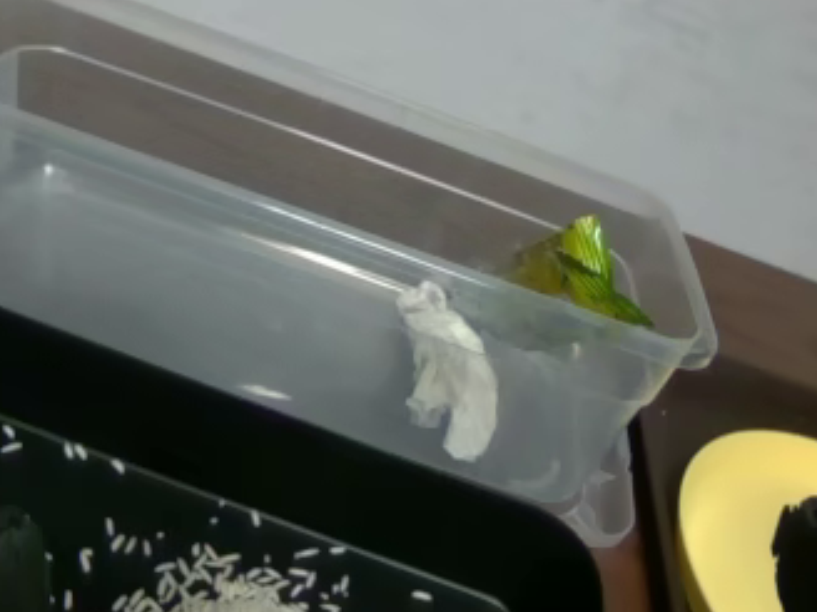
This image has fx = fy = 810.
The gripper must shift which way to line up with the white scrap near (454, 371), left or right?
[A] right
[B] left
A
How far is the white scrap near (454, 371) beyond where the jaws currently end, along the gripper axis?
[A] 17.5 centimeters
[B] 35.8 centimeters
A
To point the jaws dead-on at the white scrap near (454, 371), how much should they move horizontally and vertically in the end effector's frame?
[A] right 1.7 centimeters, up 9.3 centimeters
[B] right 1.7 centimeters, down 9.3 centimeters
B
